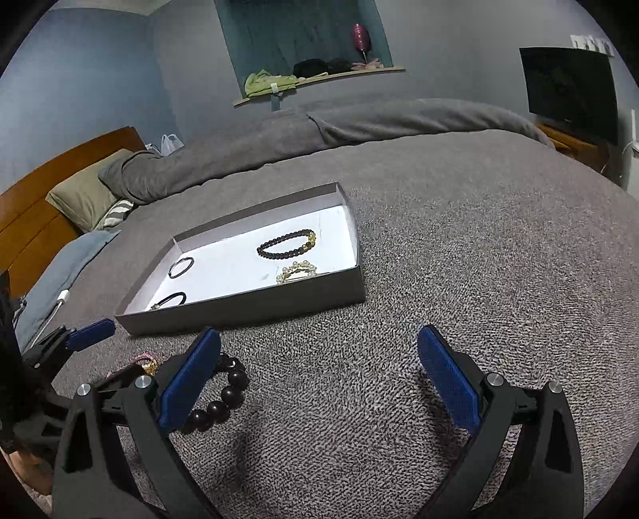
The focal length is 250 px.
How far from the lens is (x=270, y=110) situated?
1.948 m

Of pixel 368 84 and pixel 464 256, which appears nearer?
pixel 464 256

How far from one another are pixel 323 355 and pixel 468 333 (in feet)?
0.325

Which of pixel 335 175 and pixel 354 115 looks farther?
pixel 354 115

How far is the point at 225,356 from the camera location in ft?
0.577

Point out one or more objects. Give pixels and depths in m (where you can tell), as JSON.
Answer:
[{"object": "grey blanket", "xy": [459, 259], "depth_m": 0.192}, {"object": "wooden headboard", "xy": [36, 215]}, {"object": "dark beads", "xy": [224, 393], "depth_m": 0.140}]

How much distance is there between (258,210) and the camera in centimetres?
34.9

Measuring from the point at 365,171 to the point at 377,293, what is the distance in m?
0.328

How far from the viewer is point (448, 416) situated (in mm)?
98

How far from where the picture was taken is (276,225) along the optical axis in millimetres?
348

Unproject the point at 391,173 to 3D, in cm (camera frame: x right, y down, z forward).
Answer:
(13.5, -16.1, 40.8)

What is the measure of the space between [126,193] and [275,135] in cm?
80.2

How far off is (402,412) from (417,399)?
0.011m

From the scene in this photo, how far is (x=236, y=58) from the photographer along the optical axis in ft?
5.412

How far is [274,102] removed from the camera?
1.893 m

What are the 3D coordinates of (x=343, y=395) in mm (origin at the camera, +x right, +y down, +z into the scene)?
(16, 78, 130)

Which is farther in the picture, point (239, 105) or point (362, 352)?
point (239, 105)

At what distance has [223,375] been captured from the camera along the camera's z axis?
0.164m
